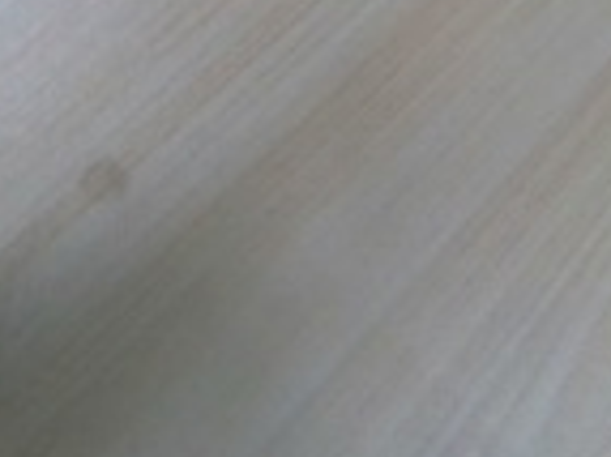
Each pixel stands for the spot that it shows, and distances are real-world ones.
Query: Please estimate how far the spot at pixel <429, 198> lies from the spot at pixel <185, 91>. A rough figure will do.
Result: I get 4 centimeters.
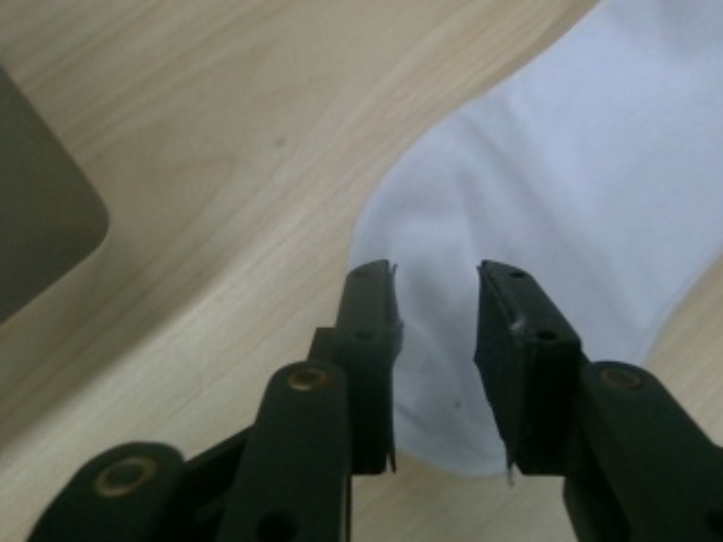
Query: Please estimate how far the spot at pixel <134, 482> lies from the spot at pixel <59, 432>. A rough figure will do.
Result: I get 10 centimeters.
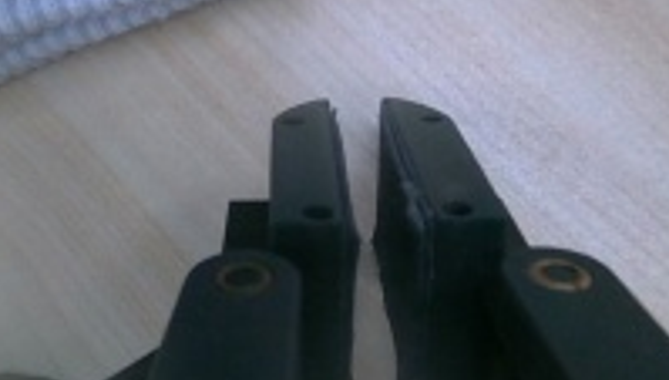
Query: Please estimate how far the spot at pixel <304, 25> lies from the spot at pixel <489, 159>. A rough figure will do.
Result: I get 4 centimeters.
